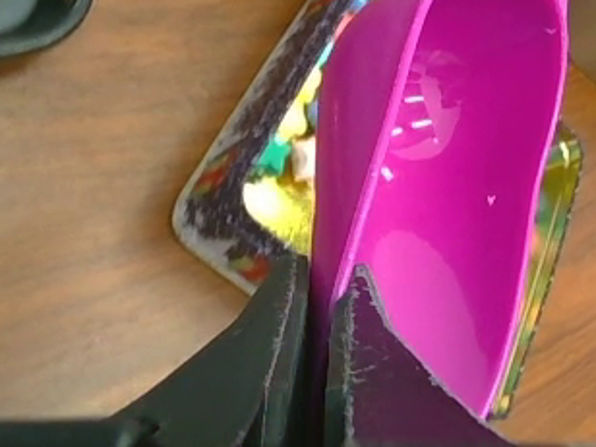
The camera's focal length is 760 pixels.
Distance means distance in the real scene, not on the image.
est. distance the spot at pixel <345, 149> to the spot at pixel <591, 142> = 0.430 metres
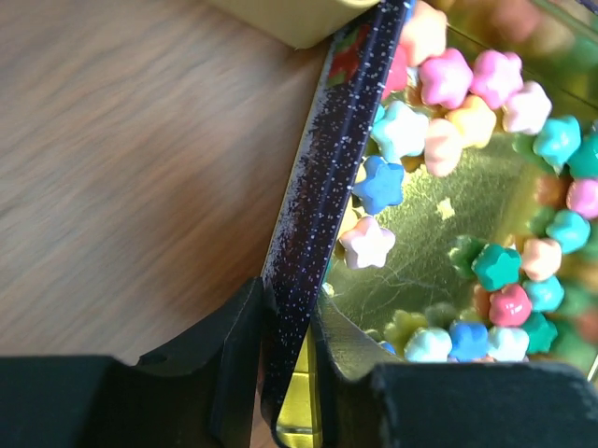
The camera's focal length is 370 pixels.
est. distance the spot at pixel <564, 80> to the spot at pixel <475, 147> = 0.057 metres
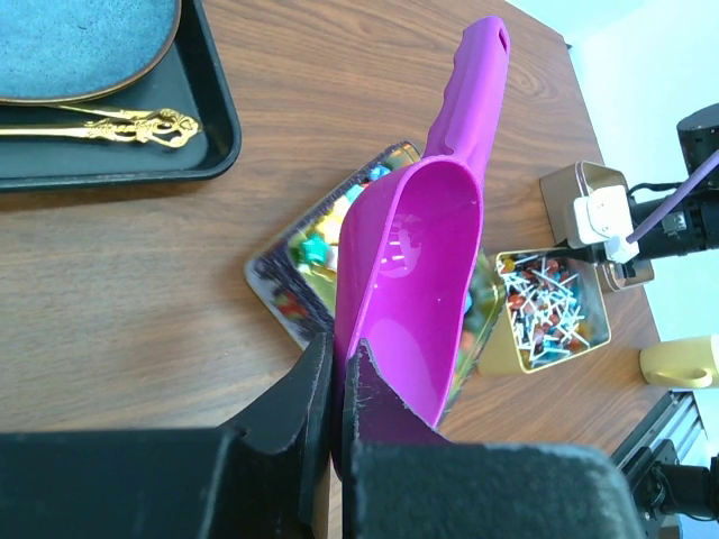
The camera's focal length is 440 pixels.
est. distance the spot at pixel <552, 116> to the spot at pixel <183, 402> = 0.713 metres
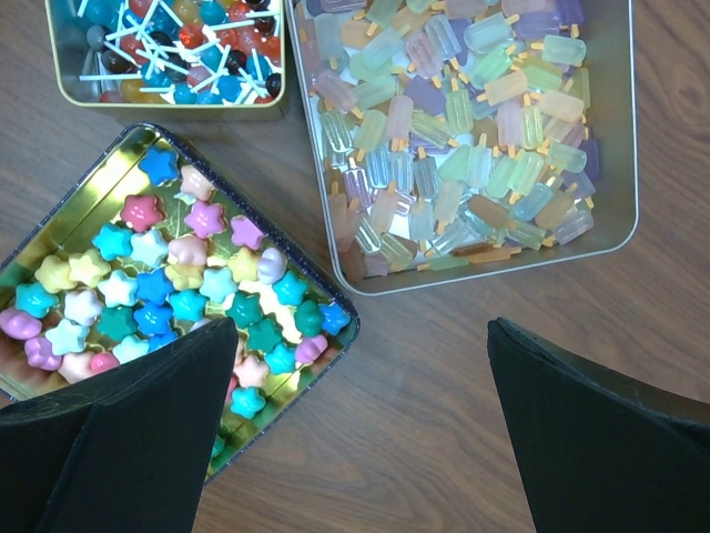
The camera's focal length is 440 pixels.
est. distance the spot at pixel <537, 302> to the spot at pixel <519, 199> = 0.081 metres
